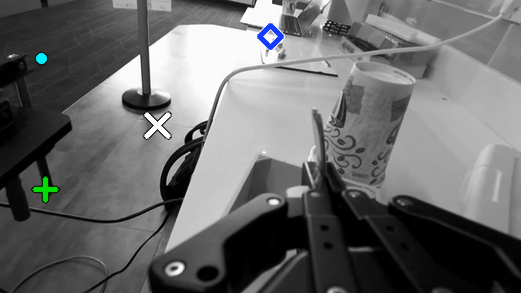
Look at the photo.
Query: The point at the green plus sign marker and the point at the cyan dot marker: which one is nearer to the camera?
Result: point at the green plus sign marker
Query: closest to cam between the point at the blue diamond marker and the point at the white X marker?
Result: point at the blue diamond marker
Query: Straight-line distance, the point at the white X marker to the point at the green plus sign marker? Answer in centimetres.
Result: 148
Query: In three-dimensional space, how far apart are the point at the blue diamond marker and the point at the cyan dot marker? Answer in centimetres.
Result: 241
